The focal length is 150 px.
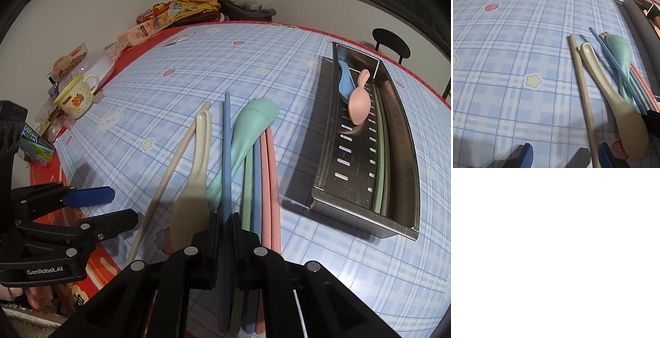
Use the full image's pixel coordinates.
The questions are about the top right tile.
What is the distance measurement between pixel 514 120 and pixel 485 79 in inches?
2.25

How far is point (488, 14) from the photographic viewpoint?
208mm

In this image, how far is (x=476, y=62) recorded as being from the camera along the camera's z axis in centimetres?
15.8

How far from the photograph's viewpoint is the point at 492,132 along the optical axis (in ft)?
0.399

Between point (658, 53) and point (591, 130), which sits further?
point (658, 53)

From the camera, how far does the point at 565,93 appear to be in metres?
0.154

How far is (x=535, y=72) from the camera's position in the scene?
161 millimetres

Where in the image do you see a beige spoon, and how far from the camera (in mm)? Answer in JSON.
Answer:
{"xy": [616, 102], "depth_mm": 150}

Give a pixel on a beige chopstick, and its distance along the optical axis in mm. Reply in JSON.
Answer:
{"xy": [588, 110], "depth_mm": 146}

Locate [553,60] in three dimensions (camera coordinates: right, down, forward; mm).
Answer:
(-3, -28, 174)

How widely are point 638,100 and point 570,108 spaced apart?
82mm

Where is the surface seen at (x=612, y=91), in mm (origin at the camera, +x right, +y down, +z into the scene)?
(62, 7, 158)

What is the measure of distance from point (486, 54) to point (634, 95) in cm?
18.2

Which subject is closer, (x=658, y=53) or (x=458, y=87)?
(x=458, y=87)

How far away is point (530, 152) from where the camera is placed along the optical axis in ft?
0.354

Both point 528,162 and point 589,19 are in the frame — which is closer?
point 528,162

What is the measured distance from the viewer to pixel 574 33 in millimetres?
207

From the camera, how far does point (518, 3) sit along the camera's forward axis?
0.233 m

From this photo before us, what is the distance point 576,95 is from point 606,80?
0.041 metres
